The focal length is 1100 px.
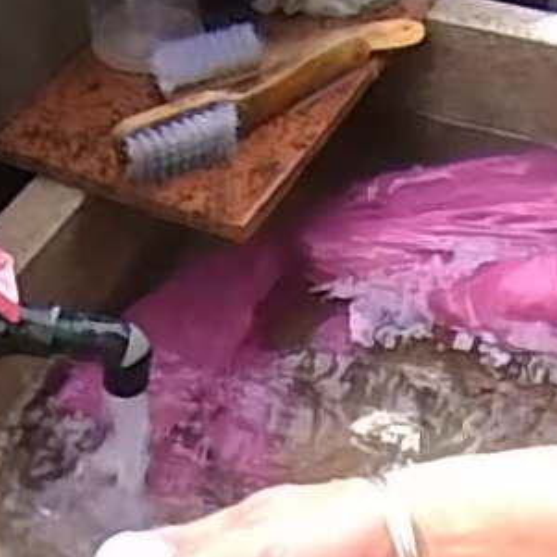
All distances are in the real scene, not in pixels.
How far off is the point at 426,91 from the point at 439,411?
1.092ft

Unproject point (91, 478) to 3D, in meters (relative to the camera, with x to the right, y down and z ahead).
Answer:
(-0.110, 0.118, 0.659)

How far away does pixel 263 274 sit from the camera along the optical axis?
804mm

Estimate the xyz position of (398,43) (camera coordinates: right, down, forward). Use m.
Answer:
(0.090, -0.175, 0.808)

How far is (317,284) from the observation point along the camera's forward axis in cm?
78.0

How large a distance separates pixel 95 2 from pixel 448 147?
12.94 inches

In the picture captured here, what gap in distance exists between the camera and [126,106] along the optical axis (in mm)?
770

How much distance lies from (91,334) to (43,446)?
0.148 meters

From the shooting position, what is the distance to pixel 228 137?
2.332ft

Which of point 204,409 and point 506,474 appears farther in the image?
point 204,409

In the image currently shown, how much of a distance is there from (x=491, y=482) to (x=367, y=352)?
0.296 metres

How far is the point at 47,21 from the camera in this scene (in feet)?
2.549

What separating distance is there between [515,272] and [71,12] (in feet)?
1.228

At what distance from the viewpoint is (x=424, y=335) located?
29.49 inches

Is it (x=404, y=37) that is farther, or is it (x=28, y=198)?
(x=404, y=37)

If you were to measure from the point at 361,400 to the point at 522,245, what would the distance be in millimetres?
193

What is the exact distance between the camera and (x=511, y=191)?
846 mm

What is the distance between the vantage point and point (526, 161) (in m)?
0.871

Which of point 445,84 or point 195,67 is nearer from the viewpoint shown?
point 195,67

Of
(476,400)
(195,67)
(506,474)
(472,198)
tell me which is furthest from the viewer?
(472,198)

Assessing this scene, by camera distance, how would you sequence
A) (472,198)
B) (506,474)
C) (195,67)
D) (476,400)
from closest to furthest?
(506,474), (476,400), (195,67), (472,198)

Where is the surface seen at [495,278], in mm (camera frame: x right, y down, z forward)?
(152, 0, 767)

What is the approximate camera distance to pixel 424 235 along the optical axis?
2.684 feet
